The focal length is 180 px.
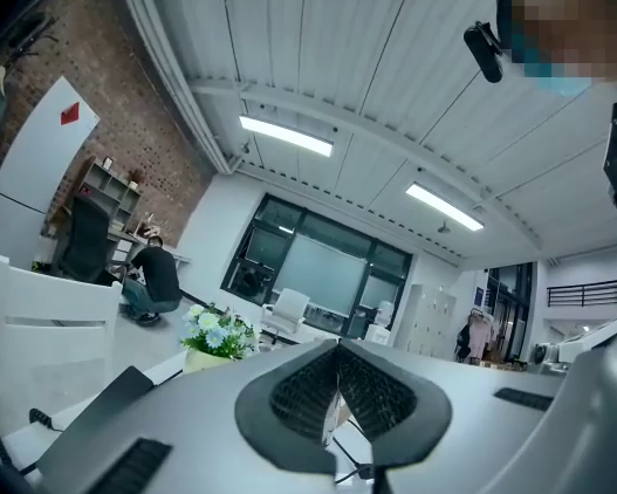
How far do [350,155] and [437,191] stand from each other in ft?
8.194

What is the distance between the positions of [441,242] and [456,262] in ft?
4.496

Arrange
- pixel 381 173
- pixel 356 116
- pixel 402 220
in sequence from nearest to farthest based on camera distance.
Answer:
pixel 356 116 < pixel 381 173 < pixel 402 220

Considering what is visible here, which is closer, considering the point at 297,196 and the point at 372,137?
the point at 372,137

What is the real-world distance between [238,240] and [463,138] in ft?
23.033

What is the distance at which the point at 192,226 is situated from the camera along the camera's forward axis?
631.0 centimetres

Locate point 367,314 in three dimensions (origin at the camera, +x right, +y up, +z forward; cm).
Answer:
(222.0, -265.1, 638.3)

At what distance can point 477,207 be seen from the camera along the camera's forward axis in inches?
133.90

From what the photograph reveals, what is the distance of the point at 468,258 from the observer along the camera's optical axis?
229.26 inches

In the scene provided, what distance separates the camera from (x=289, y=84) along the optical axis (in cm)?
292.3

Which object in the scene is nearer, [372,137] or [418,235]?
[372,137]

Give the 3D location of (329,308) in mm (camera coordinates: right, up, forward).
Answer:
(751, -2321, 6429)

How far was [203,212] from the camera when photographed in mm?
6436

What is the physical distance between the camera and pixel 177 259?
5.239 metres

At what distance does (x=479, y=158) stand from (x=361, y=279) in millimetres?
5500

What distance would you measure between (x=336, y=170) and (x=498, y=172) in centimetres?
417.9

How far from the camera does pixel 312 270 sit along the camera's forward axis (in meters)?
6.705

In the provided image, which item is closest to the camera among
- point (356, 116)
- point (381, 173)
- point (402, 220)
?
point (356, 116)

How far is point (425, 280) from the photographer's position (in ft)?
20.332

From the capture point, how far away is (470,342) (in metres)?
5.027

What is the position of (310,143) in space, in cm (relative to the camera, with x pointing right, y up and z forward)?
(-0.6, 218.2, 345.0)

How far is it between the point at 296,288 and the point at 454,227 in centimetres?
604.0

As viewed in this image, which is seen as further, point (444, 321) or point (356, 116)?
point (444, 321)
